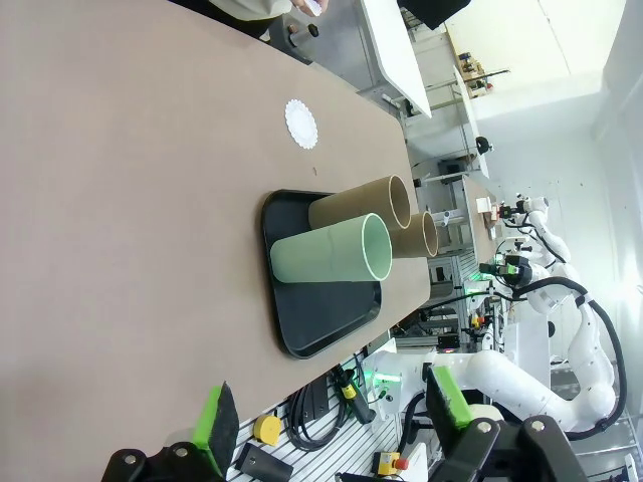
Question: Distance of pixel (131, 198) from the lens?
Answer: 35.4 centimeters or so.

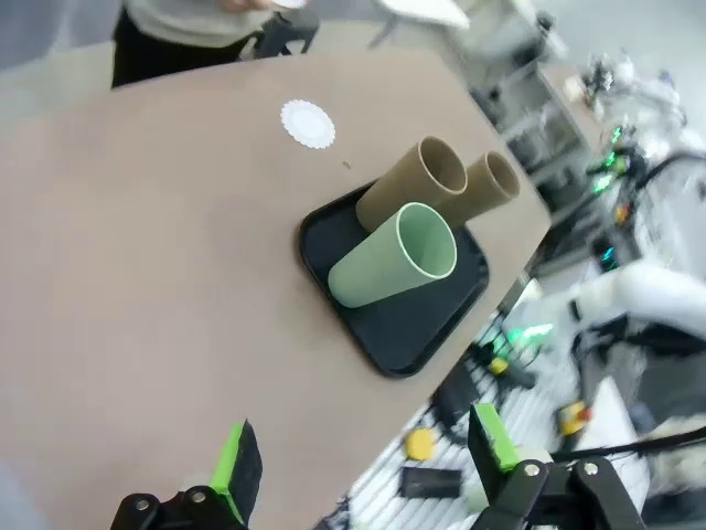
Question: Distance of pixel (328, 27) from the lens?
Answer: 222.1 centimeters or so.

